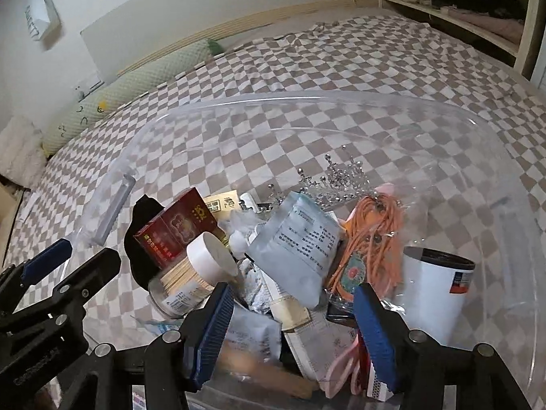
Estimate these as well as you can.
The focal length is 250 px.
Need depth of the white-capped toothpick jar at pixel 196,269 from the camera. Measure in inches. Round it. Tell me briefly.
The distance between the lens and the white-capped toothpick jar at pixel 196,269 is 8 inches.

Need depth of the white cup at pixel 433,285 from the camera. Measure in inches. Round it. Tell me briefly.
The distance between the lens and the white cup at pixel 433,285 is 6 inches.

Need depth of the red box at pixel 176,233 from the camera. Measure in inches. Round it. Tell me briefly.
The distance between the lens and the red box at pixel 176,233 is 10 inches.

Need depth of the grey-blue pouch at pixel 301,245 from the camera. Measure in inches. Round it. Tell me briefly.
The distance between the lens and the grey-blue pouch at pixel 301,245 is 8 inches.

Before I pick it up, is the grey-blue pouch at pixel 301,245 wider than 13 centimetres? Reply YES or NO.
NO

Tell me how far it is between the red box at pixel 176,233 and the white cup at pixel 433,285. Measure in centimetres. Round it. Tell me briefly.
Straight-line distance, the red box at pixel 176,233 to the white cup at pixel 433,285: 24 centimetres.

